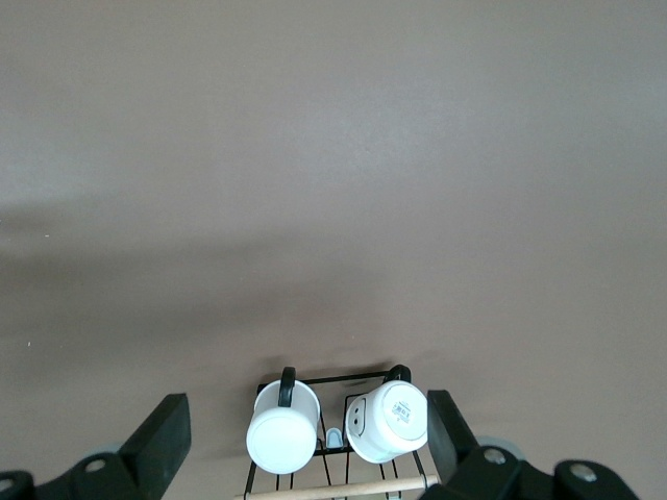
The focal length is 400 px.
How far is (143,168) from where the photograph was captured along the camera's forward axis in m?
0.572

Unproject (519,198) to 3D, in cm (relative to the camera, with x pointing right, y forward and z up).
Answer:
(27.5, 60.3, 8.0)

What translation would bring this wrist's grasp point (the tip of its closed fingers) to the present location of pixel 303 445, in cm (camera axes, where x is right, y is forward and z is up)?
(-2.8, 31.9, -17.3)

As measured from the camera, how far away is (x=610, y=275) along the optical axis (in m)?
0.629

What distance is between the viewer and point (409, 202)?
597 mm

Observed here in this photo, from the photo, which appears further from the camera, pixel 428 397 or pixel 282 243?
pixel 282 243

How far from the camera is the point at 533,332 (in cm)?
63.9

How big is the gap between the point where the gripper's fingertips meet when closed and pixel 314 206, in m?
0.447

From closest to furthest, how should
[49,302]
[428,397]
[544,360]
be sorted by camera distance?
[428,397], [49,302], [544,360]

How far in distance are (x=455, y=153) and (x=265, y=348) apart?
1.347 feet

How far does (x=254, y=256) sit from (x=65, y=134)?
31.3 centimetres

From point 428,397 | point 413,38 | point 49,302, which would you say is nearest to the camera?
point 428,397

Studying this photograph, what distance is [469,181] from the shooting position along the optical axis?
59.6 cm

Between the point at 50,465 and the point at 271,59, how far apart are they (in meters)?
0.712

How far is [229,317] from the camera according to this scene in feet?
2.013

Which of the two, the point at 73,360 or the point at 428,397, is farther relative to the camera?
the point at 73,360

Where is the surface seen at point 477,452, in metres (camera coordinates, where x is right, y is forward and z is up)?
(0.038, 0.107, -0.054)

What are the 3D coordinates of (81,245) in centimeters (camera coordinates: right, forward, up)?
(-37.2, 58.5, 0.9)

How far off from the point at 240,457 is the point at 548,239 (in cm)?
60.0

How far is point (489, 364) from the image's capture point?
0.645 m

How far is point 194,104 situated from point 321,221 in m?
0.242

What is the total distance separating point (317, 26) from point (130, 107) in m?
0.282

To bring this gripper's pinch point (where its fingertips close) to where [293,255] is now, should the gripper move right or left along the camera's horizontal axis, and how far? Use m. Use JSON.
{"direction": "left", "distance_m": 0.053}

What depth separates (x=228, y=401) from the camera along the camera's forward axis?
63.5 centimetres

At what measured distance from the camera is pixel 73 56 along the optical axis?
1.778 feet

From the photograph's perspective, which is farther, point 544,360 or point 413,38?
point 544,360

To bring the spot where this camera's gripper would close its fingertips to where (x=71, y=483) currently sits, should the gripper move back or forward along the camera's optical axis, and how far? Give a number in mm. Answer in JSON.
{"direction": "back", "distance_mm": 66}
